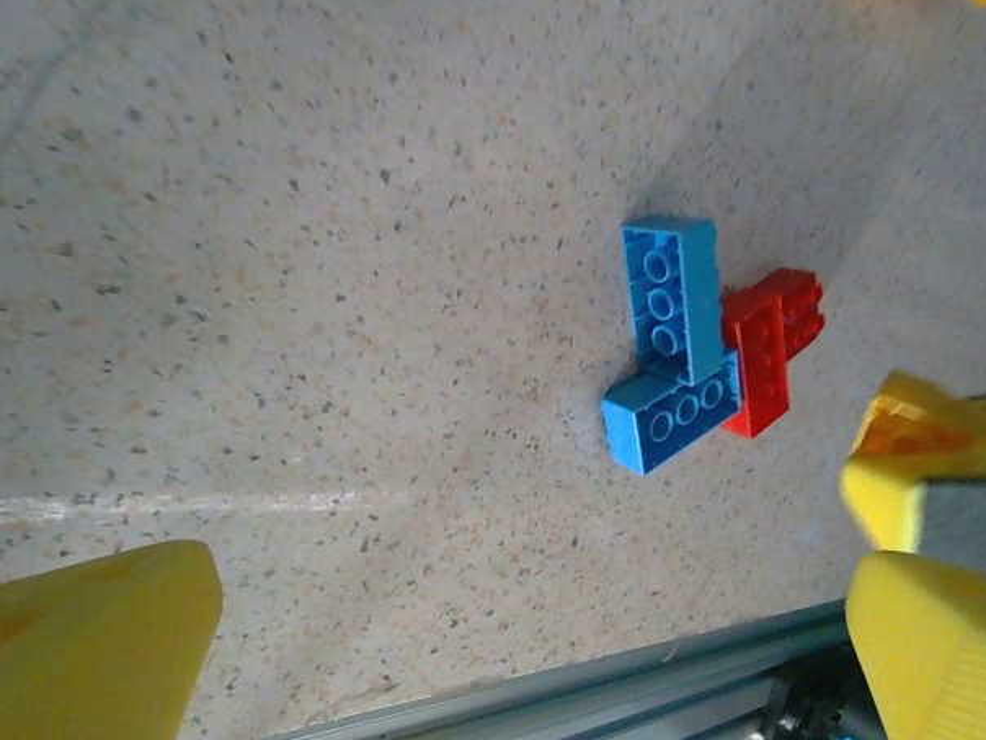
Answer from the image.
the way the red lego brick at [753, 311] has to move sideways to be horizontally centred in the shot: left.
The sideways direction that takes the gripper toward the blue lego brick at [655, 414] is right.
